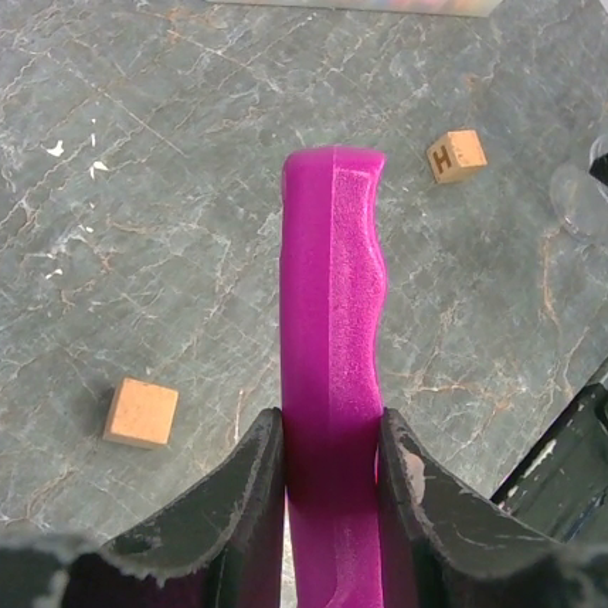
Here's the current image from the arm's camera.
Question: In this picture, how far from the camera is the small wooden cube at (136,425)?
Answer: About 12.4 in

Question: Is the breadth of the small wooden cube at (136,425) smaller than 2 in?
Answer: Yes

Question: For the log: distance between the small wooden cube at (136,425) and the purple scoop at (332,258)?
Answer: About 8.8 in

